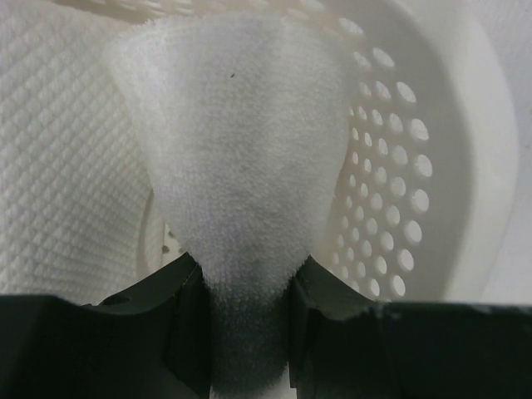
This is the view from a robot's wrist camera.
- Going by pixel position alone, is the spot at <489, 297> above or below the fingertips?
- In the frame, the spot at <489, 297> is below the fingertips.
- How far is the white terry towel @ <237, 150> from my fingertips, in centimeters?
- The fingertips are 7.4cm from the white terry towel @ <237, 150>.
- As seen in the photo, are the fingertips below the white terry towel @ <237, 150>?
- Yes.
